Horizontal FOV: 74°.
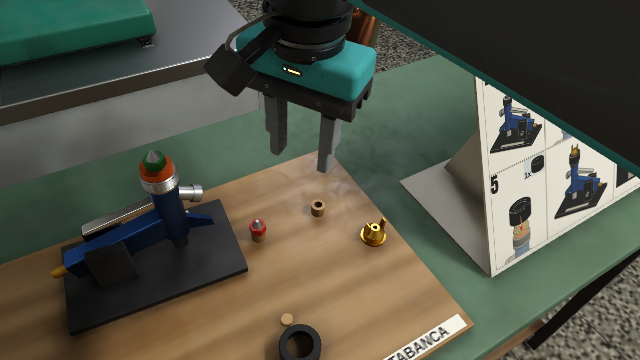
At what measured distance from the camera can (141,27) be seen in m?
0.79

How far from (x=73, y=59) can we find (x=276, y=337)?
2.066 ft

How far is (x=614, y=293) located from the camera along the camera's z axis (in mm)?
1481

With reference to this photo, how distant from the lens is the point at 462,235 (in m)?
0.59

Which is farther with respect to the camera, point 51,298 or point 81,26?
point 81,26

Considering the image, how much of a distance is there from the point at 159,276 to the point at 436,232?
0.37 meters

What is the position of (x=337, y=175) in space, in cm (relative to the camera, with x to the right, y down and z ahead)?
(2.7, -0.7, 64.6)

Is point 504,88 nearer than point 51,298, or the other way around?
point 504,88

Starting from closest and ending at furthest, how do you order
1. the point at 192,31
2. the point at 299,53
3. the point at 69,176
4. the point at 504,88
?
the point at 504,88, the point at 299,53, the point at 69,176, the point at 192,31

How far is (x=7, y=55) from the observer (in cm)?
71.1

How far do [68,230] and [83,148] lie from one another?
280 millimetres

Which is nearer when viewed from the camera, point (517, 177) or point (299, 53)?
point (299, 53)

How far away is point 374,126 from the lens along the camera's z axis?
74.8cm

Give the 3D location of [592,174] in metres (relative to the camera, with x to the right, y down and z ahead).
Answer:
(0.385, -0.008, 0.603)

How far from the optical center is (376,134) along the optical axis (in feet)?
2.41

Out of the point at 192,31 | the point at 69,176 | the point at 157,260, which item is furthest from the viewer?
the point at 192,31

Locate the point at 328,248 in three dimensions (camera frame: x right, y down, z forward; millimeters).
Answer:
(11, 89, 556)

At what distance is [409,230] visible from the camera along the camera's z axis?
23.54 inches

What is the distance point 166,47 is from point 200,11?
0.507 ft

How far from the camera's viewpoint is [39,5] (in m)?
0.77

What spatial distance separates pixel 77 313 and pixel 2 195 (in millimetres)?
258

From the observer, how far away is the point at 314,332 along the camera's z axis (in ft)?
1.50

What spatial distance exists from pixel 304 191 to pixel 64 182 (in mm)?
352
